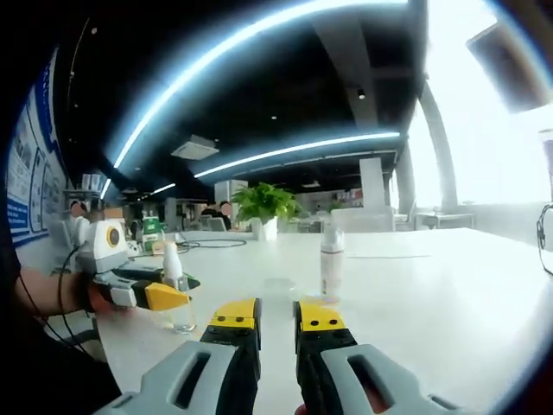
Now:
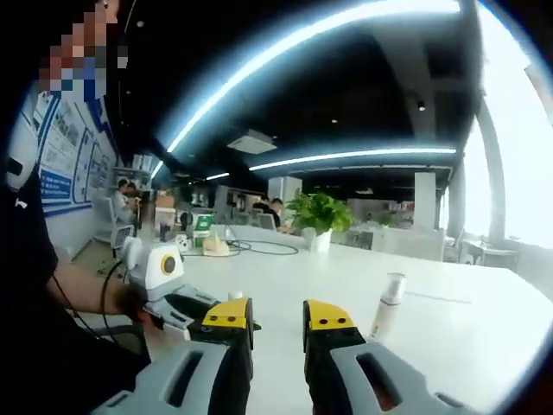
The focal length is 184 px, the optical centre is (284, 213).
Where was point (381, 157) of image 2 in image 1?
[324, 149]
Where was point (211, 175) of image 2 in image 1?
[158, 187]
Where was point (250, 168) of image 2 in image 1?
[195, 175]
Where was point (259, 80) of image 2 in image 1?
[200, 84]
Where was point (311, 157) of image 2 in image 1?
[254, 157]
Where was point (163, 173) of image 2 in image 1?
[112, 191]
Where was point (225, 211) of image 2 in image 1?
[176, 223]
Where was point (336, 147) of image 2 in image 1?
[278, 144]
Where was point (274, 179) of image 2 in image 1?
[219, 183]
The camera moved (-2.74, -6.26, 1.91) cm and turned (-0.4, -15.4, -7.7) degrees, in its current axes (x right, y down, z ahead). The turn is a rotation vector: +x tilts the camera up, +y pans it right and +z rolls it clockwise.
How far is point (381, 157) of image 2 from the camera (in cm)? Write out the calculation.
Match in image 1: (324, 149)
Lens distortion: too large to triangulate
Depth by eye ~ 391.5 cm
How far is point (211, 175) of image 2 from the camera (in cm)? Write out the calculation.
Match in image 1: (158, 187)
Lens distortion: too large to triangulate
Depth by eye ~ 529.9 cm
